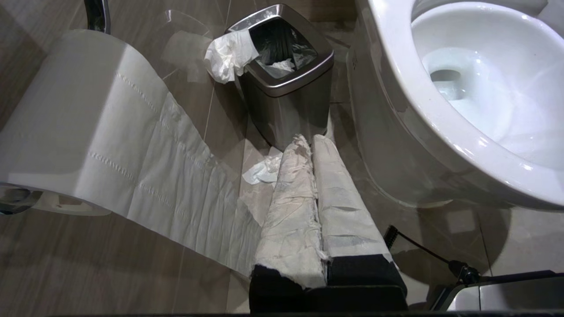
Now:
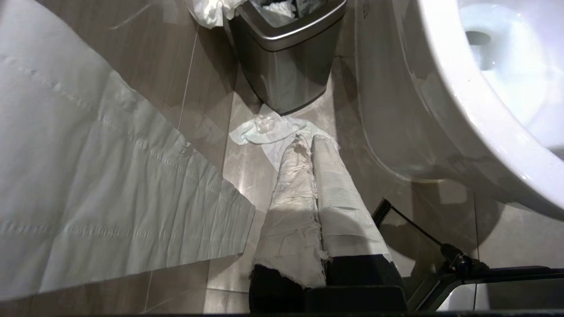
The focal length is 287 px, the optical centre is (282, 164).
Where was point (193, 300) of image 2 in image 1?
out of view
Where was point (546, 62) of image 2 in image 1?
[507, 89]
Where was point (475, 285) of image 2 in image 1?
[478, 288]
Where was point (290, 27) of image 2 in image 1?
[289, 77]
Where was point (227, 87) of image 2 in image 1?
[239, 135]
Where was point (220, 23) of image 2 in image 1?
[232, 78]
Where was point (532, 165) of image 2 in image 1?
[490, 158]
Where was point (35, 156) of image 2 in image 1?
[130, 132]
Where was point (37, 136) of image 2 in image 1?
[132, 121]
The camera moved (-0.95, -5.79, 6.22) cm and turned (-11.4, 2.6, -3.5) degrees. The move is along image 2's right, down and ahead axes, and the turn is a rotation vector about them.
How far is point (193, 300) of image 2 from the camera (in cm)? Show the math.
In image 1: out of view, so can't triangulate
Depth by eye ≈ 57.2 cm
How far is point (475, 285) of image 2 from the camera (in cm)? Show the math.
In image 1: (478, 288)
Lens distortion: small
Corrected for the turn = (478, 288) rotated by (11.4, -2.6, 3.5) degrees = (442, 232)
Shift in y = 232 - 285 = -53 px
Pixels from centre = 232 - 164 = 68 px
Depth = (focal length * move down - pixels from centre * move ahead) / shift = (287 * (-5.79) - 68 * 6.22) / (-53) = (-1661.73 - 422.96) / (-53) = -2084.69 / (-53) = 39.3 cm
